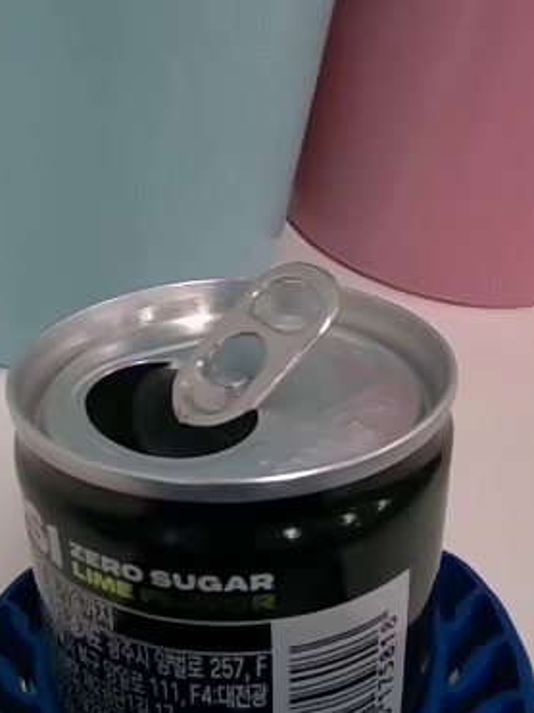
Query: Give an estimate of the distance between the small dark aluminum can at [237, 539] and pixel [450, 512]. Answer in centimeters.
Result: 14.6 centimeters
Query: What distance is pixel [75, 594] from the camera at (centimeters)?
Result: 9.8 centimeters
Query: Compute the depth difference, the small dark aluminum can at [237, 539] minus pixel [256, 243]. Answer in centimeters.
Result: -15.7 centimeters
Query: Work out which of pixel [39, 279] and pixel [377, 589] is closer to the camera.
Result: Pixel [377, 589]
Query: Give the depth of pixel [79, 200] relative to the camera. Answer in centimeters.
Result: 20.1 centimeters
